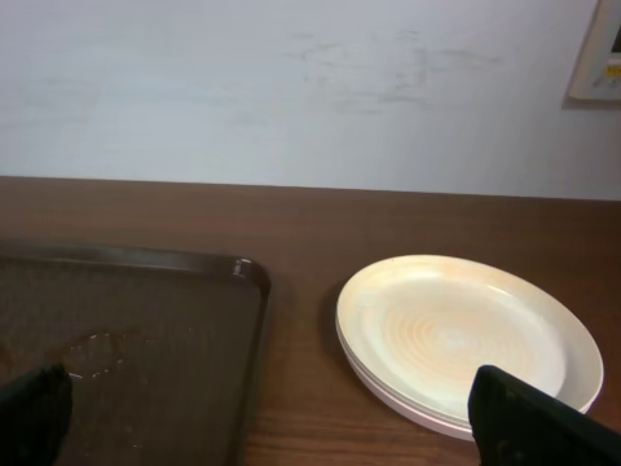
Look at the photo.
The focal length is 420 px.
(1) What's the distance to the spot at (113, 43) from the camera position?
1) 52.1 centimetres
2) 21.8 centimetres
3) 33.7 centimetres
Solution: 1
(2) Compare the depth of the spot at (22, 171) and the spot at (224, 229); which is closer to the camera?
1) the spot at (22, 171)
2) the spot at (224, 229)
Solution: 2
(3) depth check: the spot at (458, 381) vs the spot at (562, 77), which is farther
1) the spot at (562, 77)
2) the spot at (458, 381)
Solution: 1
